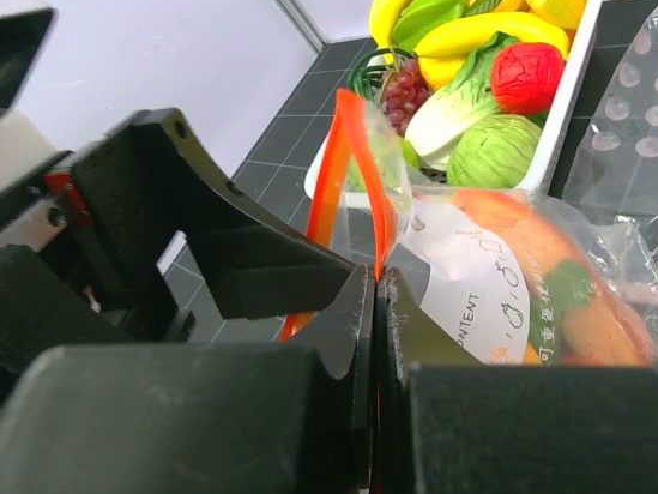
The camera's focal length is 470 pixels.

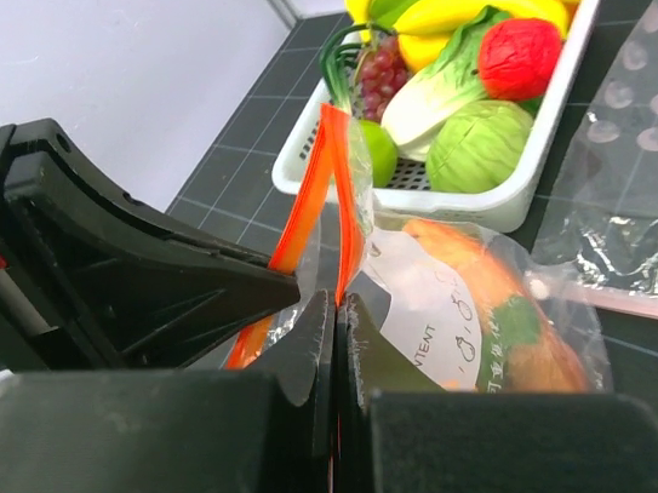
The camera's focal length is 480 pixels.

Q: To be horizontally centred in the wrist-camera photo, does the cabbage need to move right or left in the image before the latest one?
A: left
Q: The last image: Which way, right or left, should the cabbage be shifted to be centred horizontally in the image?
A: left
